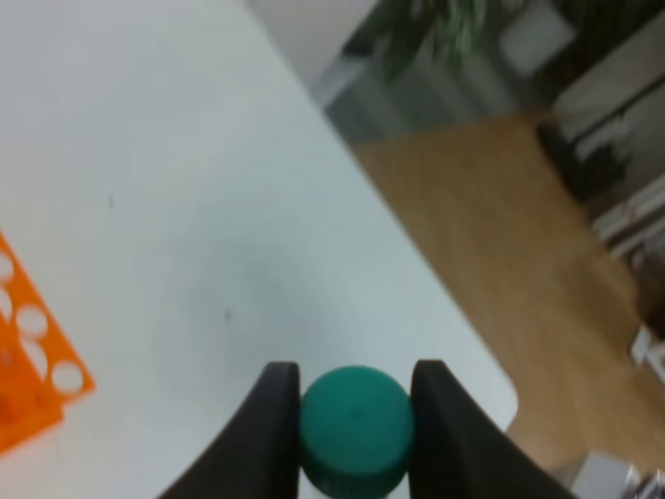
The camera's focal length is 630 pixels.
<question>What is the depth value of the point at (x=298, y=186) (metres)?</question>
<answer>0.648</answer>
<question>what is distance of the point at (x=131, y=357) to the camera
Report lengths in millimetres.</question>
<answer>418</answer>
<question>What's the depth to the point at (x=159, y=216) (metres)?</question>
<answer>0.499</answer>
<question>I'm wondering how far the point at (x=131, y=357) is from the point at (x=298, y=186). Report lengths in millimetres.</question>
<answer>284</answer>
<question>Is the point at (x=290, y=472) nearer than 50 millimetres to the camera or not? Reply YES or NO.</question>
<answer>NO.</answer>
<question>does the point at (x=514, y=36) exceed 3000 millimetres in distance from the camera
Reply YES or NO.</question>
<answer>YES.</answer>
